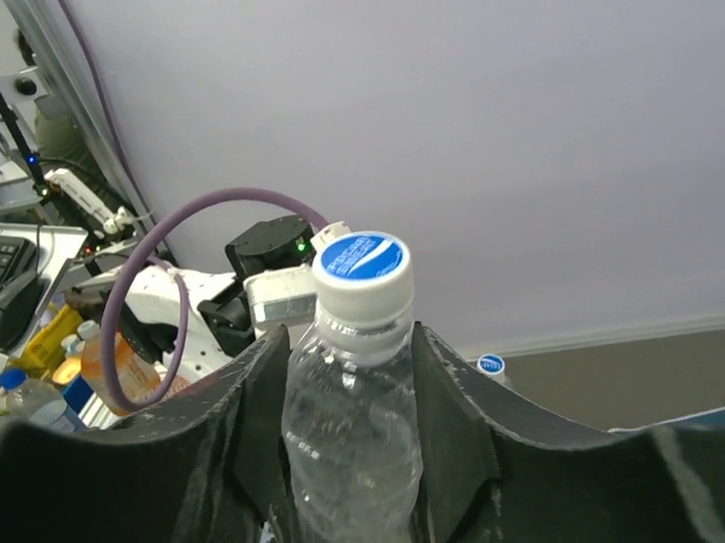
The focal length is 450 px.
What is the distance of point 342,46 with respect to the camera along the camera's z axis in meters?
0.576

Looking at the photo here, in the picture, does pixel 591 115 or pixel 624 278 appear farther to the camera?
pixel 624 278

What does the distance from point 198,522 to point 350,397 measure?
0.268ft

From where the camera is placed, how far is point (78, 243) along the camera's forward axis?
1.868 feet

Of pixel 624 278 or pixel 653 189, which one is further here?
pixel 624 278

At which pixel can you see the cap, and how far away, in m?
[360, 263], 0.127 m

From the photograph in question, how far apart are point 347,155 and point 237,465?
61.6cm

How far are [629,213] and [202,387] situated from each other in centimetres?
75.4

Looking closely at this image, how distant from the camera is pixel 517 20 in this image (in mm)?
546

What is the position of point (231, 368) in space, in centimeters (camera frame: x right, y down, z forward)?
(-3.1, 2.2, 10.4)

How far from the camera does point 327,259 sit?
5.10 inches

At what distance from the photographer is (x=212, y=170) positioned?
0.686 metres

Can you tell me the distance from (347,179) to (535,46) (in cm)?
30.8

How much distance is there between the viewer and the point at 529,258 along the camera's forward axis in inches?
29.29

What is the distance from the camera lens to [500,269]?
75.9 centimetres

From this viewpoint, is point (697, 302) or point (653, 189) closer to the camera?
point (653, 189)

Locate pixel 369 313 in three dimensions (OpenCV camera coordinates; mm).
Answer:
(2, 11, 126)

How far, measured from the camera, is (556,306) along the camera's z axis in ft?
2.611
